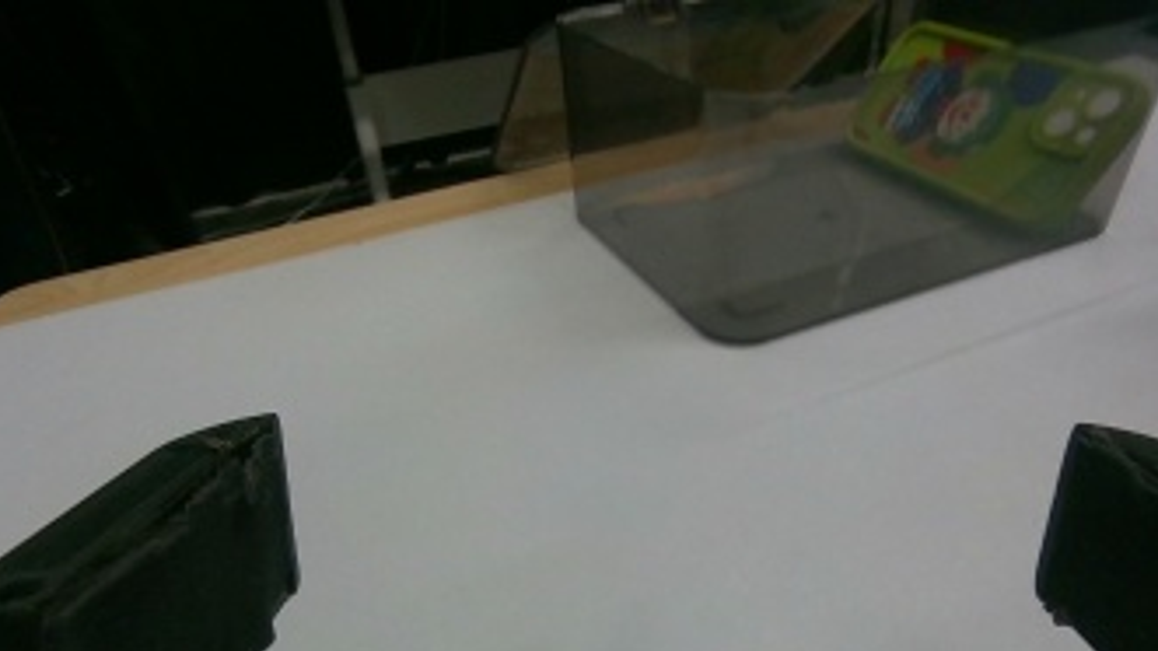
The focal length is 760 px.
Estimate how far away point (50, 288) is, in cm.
43.3
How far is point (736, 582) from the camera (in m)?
0.217
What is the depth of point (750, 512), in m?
0.238
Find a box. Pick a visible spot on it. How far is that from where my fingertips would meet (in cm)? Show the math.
Where the fingertips would meet: pixel (659, 471), depth ≈ 11.4 cm
Box: pixel (837, 148), depth ≈ 26.9 cm
Forward = object depth − fingertip depth = 26.9 − 11.4 = 15.5 cm
Right of the fingertips ≈ 7.7 cm
Down from the fingertips ≈ -10.4 cm
Total distance = √(forward² + right² + down²) = √(15.5² + 7.7² + (-10.4)²) = 20.2 cm
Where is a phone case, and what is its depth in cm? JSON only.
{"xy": [1005, 120], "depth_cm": 29.6}
